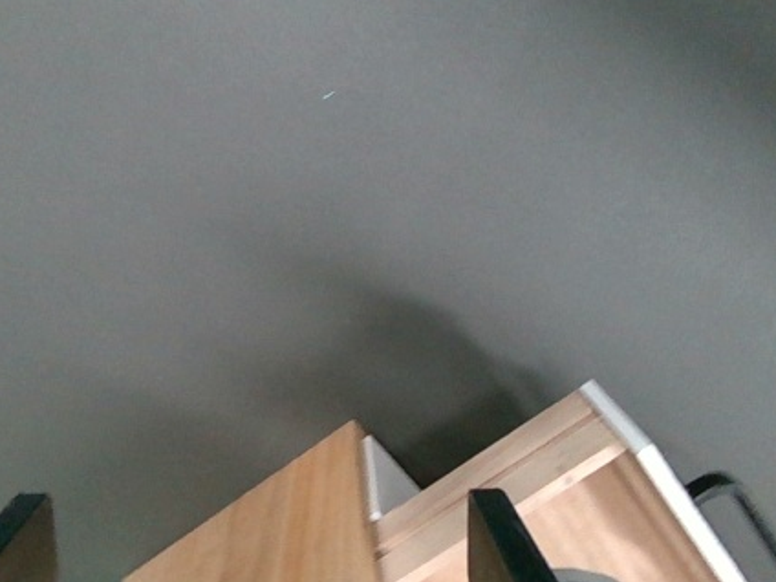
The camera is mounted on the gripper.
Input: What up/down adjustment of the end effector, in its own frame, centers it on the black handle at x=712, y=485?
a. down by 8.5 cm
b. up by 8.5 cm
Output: a
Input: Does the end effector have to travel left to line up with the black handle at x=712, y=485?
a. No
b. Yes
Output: a
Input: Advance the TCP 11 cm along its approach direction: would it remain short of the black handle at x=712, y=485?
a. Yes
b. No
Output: a
